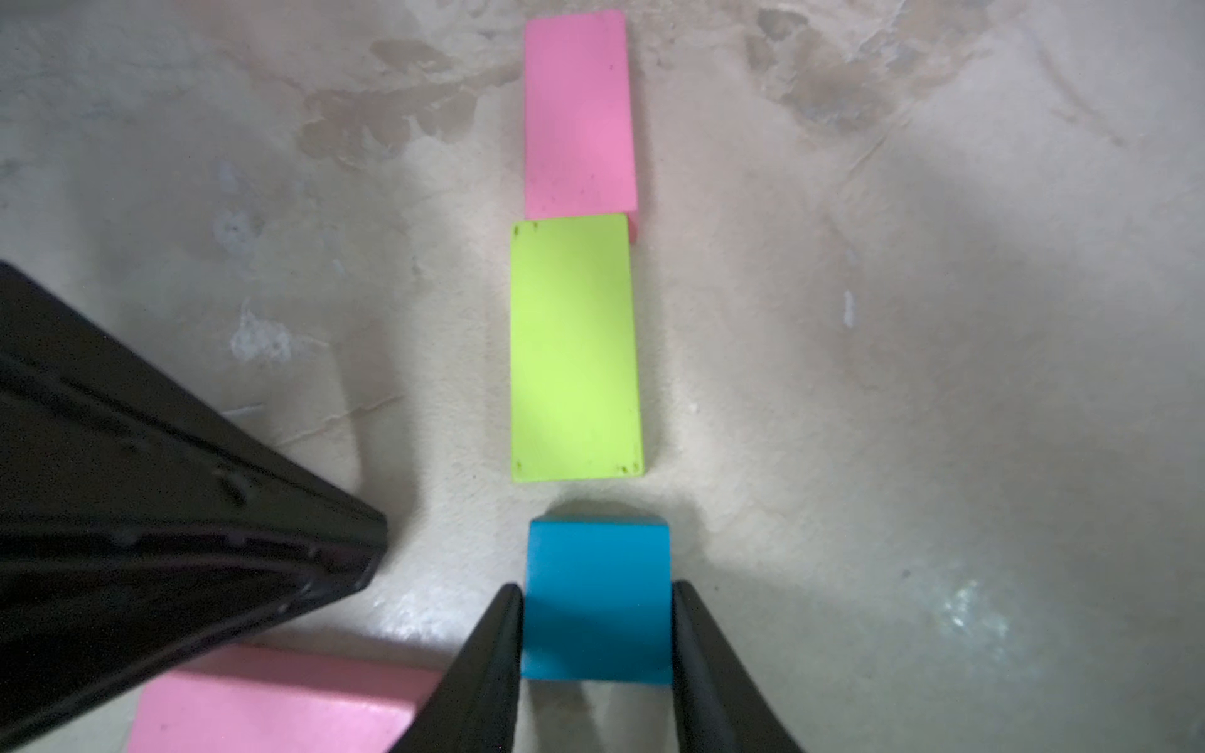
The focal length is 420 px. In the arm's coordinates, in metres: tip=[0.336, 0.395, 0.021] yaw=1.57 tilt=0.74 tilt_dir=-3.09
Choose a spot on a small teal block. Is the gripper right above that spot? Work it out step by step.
Small teal block: pixel (596, 605)
Where the gripper would land: (598, 614)
Offset right in the picture ≈ 0.000 m
Offset up in the picture ≈ 0.004 m
Picture right, in the arm's axes = (cos(yaw), sin(yaw)) = (cos(1.57), sin(1.57)) = (0.001, 1.000)
Picture up, in the arm's axes = (-sin(yaw), cos(yaw)) = (-1.000, 0.001)
Move = offset right · picture right + offset up · picture up = 0.000 · (0.001, 1.000) + 0.004 · (-1.000, 0.001) = (-0.004, 0.000) m
Goal = tip + move = (0.336, 0.395) + (-0.004, 0.000) = (0.332, 0.395) m
Distance to move = √((-0.004)² + 0.000²) = 0.004 m
Lined up (within 0.02 m)? 0.004 < 0.02, so yes
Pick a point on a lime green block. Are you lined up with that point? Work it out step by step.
Lime green block: pixel (575, 390)
Where the gripper would land: (598, 614)
Offset right in the picture ≈ -0.005 m
Offset up in the picture ≈ 0.045 m
Picture right, in the arm's axes = (cos(yaw), sin(yaw)) = (cos(1.57), sin(1.57)) = (0.001, 1.000)
Picture up, in the arm's axes = (-sin(yaw), cos(yaw)) = (-1.000, 0.001)
Move = offset right · picture right + offset up · picture up = -0.005 · (0.001, 1.000) + 0.045 · (-1.000, 0.001) = (-0.045, -0.005) m
Goal = tip + move = (0.336, 0.395) + (-0.045, -0.005) = (0.291, 0.390) m
Distance to move = √((-0.045)² + (-0.005)²) = 0.045 m
Lined up (within 0.02 m)? 0.045 ≥ 0.02, so no
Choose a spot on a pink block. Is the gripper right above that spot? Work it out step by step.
Pink block: pixel (575, 48)
Where the gripper would land: (598, 614)
Offset right in the picture ≈ -0.006 m
Offset up in the picture ≈ 0.136 m
Picture right, in the arm's axes = (cos(yaw), sin(yaw)) = (cos(1.57), sin(1.57)) = (0.001, 1.000)
Picture up, in the arm's axes = (-sin(yaw), cos(yaw)) = (-1.000, 0.001)
Move = offset right · picture right + offset up · picture up = -0.006 · (0.001, 1.000) + 0.136 · (-1.000, 0.001) = (-0.136, -0.006) m
Goal = tip + move = (0.336, 0.395) + (-0.136, -0.006) = (0.200, 0.389) m
Distance to move = √((-0.136)² + (-0.006)²) = 0.136 m
Lined up (within 0.02 m)? 0.136 ≥ 0.02, so no
